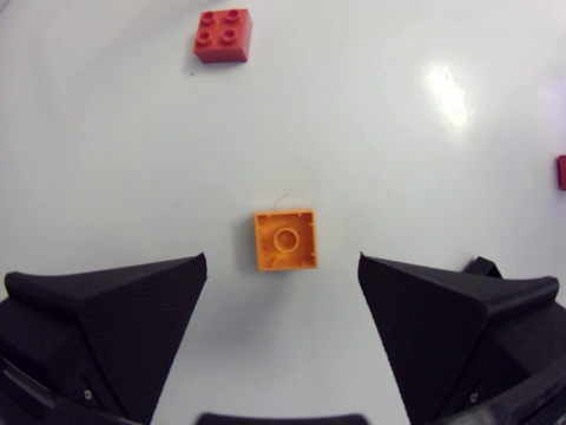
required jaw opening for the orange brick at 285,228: 1.2 inches
